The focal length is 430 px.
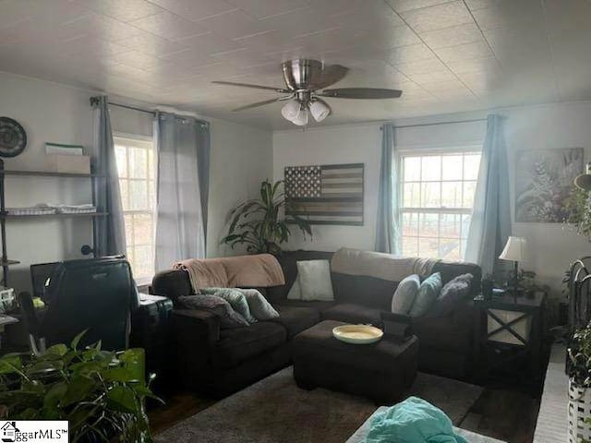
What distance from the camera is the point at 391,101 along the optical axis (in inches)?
157

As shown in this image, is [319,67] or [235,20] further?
[319,67]

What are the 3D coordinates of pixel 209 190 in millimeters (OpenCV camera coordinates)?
(-971, -348, 4832)

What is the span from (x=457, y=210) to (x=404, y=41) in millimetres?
2748

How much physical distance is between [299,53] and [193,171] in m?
2.22

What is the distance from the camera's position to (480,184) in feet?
14.5

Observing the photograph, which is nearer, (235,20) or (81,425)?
(81,425)

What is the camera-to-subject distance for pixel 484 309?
3.65m

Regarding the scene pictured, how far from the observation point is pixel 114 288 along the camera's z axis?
2.62m

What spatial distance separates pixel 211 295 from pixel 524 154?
10.9 ft

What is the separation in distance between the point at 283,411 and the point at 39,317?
5.64ft

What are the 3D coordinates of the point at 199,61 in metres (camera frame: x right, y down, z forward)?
(-0.63, -1.05, 2.82)

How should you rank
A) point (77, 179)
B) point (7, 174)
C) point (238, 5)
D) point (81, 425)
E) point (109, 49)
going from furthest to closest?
point (77, 179) > point (7, 174) > point (109, 49) > point (238, 5) > point (81, 425)

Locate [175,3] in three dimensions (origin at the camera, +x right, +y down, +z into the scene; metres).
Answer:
(-0.54, -0.99, 1.95)

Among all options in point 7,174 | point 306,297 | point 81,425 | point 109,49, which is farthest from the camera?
point 306,297

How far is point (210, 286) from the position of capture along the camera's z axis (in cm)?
401

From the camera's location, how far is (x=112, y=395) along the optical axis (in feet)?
2.74

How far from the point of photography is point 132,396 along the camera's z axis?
2.80 feet

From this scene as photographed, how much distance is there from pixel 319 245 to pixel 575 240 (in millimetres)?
2789

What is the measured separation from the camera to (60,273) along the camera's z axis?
2352 millimetres

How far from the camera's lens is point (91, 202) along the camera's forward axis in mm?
3705

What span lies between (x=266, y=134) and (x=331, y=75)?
2738mm

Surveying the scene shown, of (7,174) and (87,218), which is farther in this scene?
(87,218)
